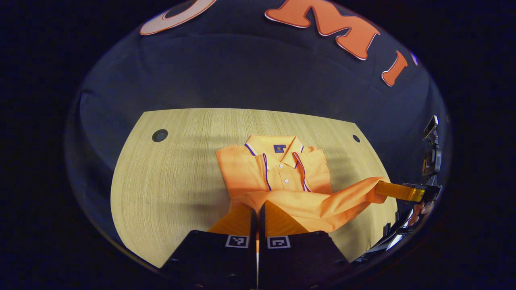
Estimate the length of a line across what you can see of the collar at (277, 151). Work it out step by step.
True size ≈ 15.9 cm
Endpoints: (249, 151), (301, 152)
Size in the image = √((301 - 249)² + (152 - 151)²) = 52 px
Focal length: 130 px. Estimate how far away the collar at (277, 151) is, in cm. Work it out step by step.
Depth = focal length · true size / size in the image = 130 · 15.9 / 52 = 39.8 cm
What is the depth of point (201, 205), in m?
0.229
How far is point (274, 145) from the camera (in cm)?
40.3
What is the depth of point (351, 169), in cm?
38.2
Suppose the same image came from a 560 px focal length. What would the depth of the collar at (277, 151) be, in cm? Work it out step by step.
Depth = focal length · true size / size in the image = 560 · 15.9 / 52 = 171.2 cm
